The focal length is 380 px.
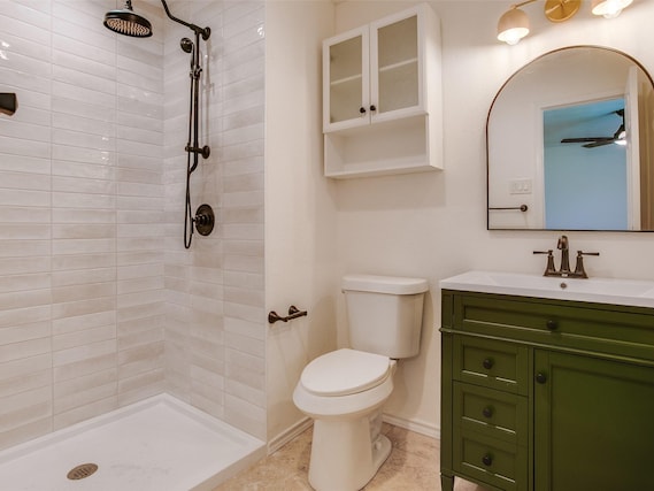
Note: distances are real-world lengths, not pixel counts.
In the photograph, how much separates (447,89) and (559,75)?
0.49 metres

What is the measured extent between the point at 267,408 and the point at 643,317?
1571 millimetres

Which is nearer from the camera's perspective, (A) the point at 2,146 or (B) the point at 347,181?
(A) the point at 2,146

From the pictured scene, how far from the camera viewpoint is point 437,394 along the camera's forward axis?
2.04 m

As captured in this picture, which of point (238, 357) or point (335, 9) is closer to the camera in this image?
point (238, 357)

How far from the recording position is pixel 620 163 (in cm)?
158

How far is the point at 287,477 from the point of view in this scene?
172 cm

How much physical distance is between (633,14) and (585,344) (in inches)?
53.3

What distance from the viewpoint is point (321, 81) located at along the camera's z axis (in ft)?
7.27

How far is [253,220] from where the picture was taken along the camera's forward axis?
191 centimetres

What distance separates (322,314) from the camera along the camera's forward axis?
2.26 m

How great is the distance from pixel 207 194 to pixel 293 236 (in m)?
0.55

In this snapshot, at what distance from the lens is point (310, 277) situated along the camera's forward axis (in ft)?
7.13

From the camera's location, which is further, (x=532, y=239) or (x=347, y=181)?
(x=347, y=181)

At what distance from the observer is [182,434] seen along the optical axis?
201 cm

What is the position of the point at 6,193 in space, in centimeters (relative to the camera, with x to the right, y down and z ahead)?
(-151, -24, 176)

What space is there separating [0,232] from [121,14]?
1.14m

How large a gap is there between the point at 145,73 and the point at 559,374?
8.57 feet

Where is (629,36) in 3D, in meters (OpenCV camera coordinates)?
(1.23, -0.85, 1.57)

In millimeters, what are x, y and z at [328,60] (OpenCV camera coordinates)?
(5, -1034, 2123)

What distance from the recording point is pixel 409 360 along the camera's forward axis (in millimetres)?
2118
